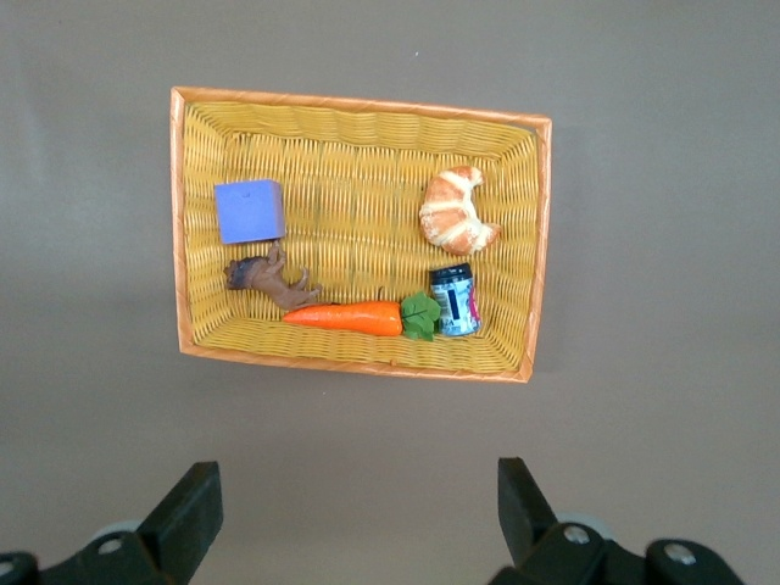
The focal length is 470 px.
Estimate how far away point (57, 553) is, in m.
0.617
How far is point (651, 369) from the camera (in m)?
0.581
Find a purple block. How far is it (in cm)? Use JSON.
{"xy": [250, 212], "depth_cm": 49.6}
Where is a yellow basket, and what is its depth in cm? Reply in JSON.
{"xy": [354, 163], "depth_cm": 54.7}
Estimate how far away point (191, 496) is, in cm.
12.7
